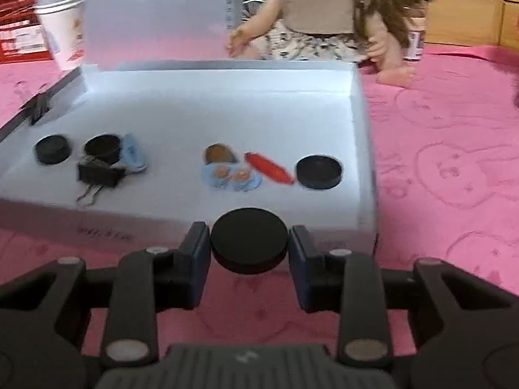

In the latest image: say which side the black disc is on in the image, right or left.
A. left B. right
A

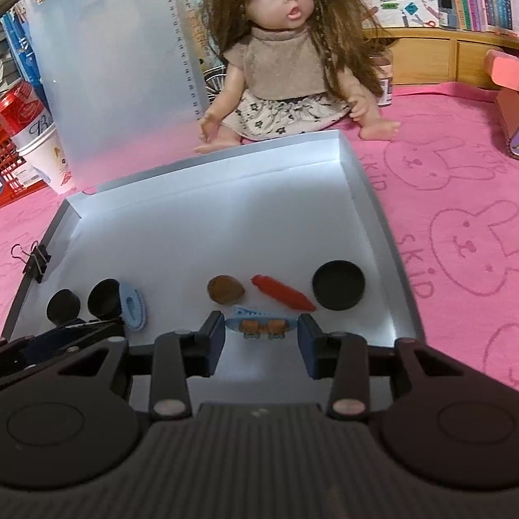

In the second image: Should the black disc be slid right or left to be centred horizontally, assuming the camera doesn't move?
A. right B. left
B

